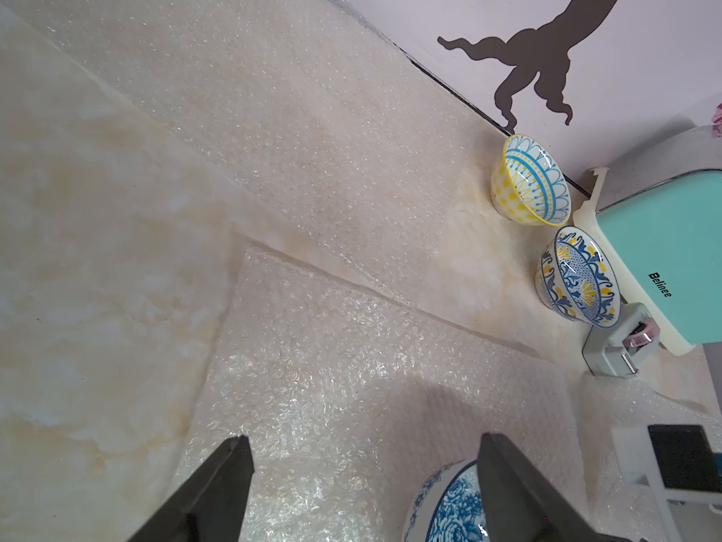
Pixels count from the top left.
Q: Tell me which way, left or right, the TCP should go for the bowl at (447,530).
A: From what I can see, right.
Q: Which way, up or down in its own camera frame, should the end effector shift to point directly at the bowl at (447,530)?
A: Go down to aim at the bowl at (447,530).
Q: How far should I advance the hand so its fingertips are level with the bowl at (447,530)?
A: 55 millimeters or so.
